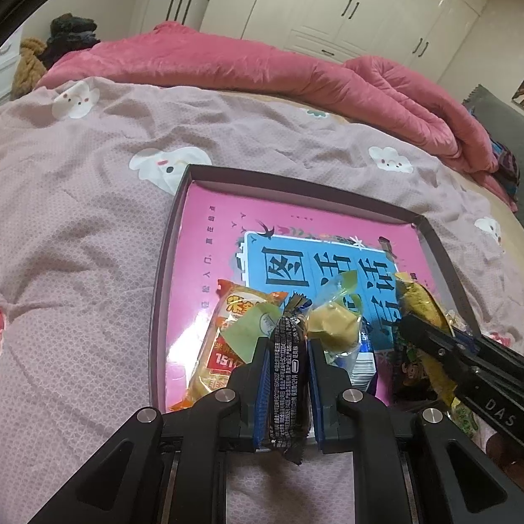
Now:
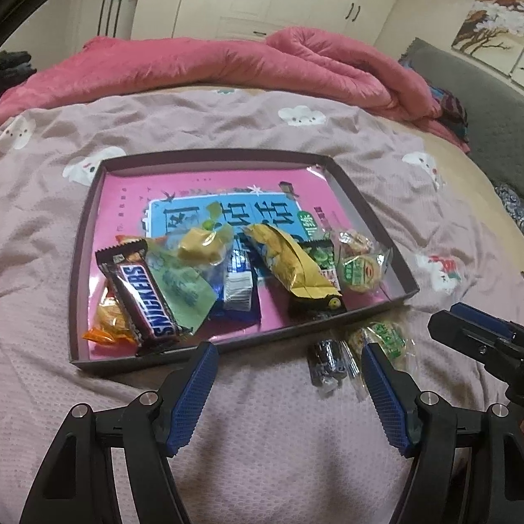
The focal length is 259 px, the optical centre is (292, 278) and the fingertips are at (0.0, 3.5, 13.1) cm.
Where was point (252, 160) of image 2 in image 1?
[352, 206]
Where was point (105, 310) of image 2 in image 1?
[204, 383]
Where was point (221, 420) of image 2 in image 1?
[316, 498]
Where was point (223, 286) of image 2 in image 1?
[348, 371]
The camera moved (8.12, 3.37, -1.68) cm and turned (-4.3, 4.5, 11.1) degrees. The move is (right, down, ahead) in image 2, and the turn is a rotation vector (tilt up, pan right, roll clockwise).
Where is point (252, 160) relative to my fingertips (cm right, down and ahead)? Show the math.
In image 1: (352, 206)
Lens distortion: too large to triangulate
Depth by eye ≈ 30.0 cm
Right of the camera ≈ -5.0 cm
Down from the camera ≈ -14.9 cm
Offset = (right, down, depth) - fingertips = (-5.0, -14.9, 30.0) - (0.0, 3.5, 13.1) = (-5.0, -18.4, 16.9) cm
Between the fingers? no
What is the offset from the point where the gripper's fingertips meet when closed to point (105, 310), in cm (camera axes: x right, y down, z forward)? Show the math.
In image 1: (204, 383)
Lens distortion: too large to triangulate
Depth by eye ≈ 14.1 cm
Right of the camera ≈ -12.6 cm
Down from the camera ≈ 2.1 cm
Offset = (right, down, depth) - fingertips = (-12.6, 2.1, 14.1) - (0.0, 3.5, 13.1) = (-12.6, -1.4, 1.0) cm
Between the fingers? no
